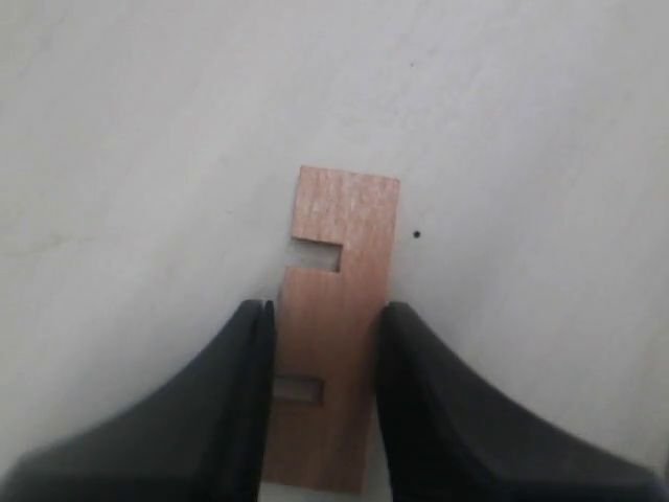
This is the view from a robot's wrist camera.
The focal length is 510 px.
**Depth of the point at (458, 50) minus depth of the point at (459, 398)? Measure in inches. Digits only.**
2.3

**depth of the point at (18, 299)
Measure in inches. Digits only.**
5.4

**If I'm looking through this camera, how far away is the point at (422, 159)? Measure in inches. Digits only.**
5.3

**Give the 3D distance separating the point at (18, 299) and the point at (422, 159). Measure in inches. Digits only.**
4.4

